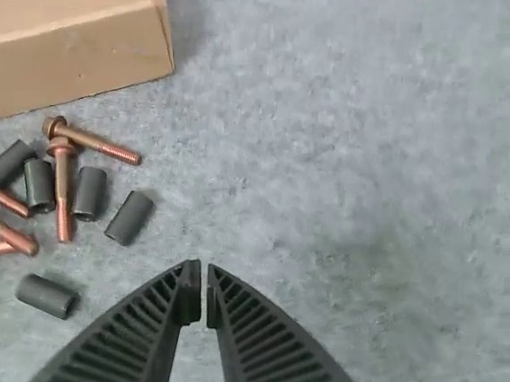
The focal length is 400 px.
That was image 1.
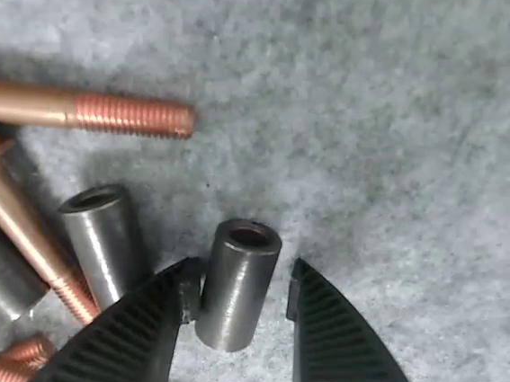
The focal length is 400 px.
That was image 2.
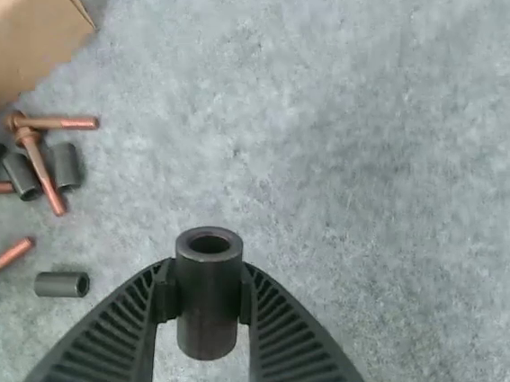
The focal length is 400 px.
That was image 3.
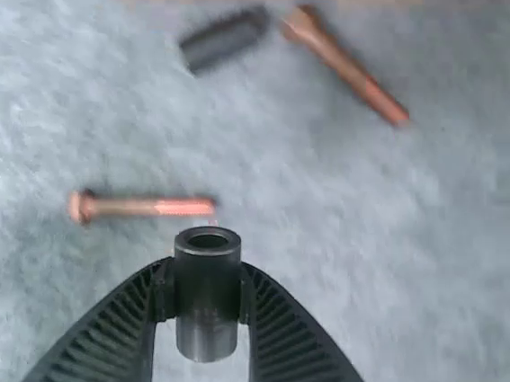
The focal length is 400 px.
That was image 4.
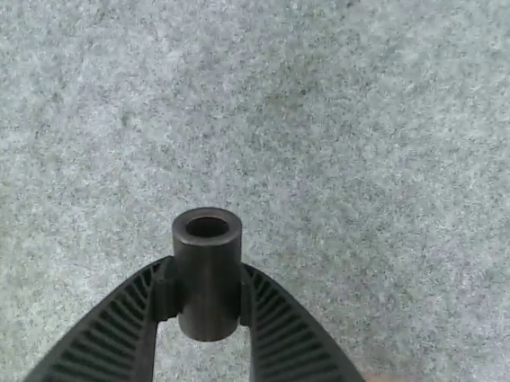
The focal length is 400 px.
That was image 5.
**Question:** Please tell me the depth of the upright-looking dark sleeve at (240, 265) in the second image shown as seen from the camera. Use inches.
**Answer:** 4.0 in

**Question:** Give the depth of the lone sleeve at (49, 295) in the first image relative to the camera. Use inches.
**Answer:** 9.6 in

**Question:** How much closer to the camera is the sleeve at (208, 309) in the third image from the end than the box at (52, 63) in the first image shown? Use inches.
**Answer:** 6.2 in

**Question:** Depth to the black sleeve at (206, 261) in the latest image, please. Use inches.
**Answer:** 4.5 in

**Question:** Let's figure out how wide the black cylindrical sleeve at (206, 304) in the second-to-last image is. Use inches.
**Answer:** 0.8 in

